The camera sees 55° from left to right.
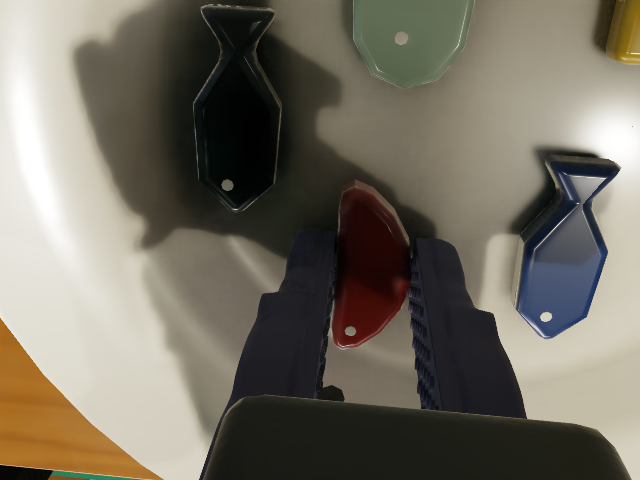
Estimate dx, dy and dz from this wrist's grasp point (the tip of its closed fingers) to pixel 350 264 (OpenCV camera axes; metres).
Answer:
(-0.007, 0.000, -0.011)

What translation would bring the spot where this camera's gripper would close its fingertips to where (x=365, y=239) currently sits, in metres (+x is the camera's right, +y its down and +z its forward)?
(-0.003, -0.006, -0.014)

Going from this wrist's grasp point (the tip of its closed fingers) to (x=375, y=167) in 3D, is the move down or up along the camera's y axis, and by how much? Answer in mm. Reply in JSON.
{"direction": "up", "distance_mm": 26}

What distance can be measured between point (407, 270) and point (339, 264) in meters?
0.018

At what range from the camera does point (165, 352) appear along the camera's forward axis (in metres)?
0.174

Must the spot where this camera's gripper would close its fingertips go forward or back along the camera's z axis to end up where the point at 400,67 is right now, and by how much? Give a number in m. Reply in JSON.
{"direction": "back", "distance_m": 0.024}

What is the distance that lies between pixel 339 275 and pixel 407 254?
0.060 ft

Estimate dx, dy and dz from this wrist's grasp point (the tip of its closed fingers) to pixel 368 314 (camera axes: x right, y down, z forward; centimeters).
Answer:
(-0.2, 1.4, -0.6)

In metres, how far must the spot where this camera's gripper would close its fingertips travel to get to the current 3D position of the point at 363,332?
0.019

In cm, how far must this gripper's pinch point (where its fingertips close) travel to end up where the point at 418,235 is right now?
1.6

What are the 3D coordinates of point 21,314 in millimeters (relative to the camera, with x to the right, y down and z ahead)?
(-81, 20, 167)

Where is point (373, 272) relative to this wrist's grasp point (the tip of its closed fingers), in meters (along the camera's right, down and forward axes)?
(-0.001, 0.002, -0.011)

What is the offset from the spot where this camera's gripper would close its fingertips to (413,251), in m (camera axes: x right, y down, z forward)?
(0.011, -0.003, -0.004)

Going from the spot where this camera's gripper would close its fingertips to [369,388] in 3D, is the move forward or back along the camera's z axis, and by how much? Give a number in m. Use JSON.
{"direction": "forward", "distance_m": 0.019}

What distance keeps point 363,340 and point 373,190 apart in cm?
4.2

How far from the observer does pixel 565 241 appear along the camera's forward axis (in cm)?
15.8

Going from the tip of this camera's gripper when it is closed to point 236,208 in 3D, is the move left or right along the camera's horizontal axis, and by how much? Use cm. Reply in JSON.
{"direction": "left", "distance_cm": 3.7}

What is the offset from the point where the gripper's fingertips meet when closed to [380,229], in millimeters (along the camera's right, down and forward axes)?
(1, -9, -16)

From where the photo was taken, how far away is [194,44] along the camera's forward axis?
0.155 meters

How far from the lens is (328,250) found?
0.502ft
